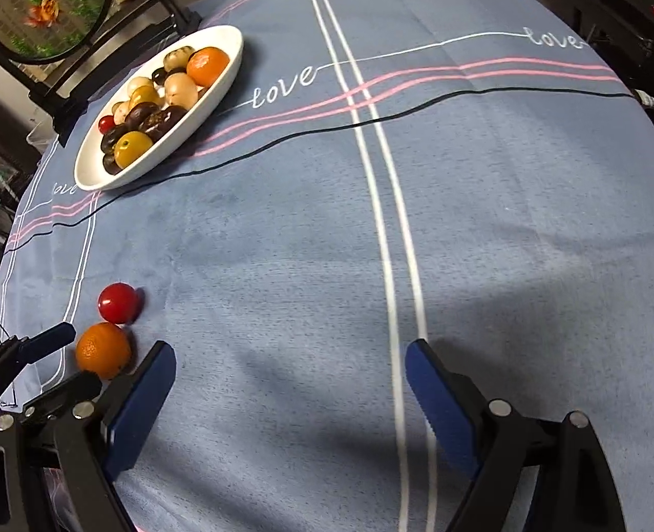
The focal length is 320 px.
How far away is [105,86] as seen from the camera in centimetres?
46.2

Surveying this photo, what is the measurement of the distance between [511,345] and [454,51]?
0.671ft

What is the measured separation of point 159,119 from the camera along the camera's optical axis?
23.2cm

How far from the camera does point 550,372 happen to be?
110 millimetres

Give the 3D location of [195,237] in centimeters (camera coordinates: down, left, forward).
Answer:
(-2.0, 9.3, 21.0)

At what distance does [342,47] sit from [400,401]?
0.267m

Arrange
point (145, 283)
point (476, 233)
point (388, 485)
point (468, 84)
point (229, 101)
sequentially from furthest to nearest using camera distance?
point (229, 101), point (145, 283), point (468, 84), point (476, 233), point (388, 485)

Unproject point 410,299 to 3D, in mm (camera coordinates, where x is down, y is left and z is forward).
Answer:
(16, -41, 148)

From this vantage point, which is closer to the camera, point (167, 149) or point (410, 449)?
point (410, 449)

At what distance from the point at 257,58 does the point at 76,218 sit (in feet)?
0.960

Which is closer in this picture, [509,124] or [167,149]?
[509,124]

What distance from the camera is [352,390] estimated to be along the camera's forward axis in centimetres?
14.0

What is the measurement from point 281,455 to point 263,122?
23.2 centimetres

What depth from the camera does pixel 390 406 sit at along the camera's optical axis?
5.19 inches

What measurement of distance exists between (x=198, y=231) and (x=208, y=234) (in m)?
0.011

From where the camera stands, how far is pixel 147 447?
0.522 feet

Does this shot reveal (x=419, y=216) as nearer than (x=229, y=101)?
Yes

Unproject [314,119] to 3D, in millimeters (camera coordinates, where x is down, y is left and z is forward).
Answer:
(-105, 7, 209)

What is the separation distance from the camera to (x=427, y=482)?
0.113 m

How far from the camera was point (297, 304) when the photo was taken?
6.52 inches

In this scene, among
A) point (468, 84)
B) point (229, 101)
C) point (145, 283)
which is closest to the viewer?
point (468, 84)

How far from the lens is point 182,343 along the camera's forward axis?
0.594ft

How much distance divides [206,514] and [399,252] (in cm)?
18.6
